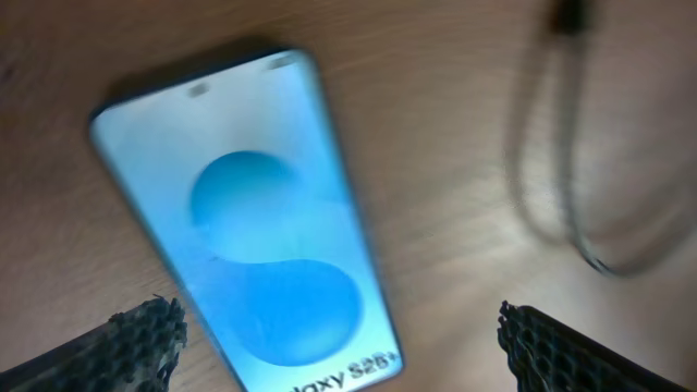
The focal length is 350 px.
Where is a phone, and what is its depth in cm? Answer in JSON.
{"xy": [216, 146], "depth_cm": 12.1}
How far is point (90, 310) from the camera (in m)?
0.14
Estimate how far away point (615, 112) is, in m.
0.17
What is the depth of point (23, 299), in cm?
13.3
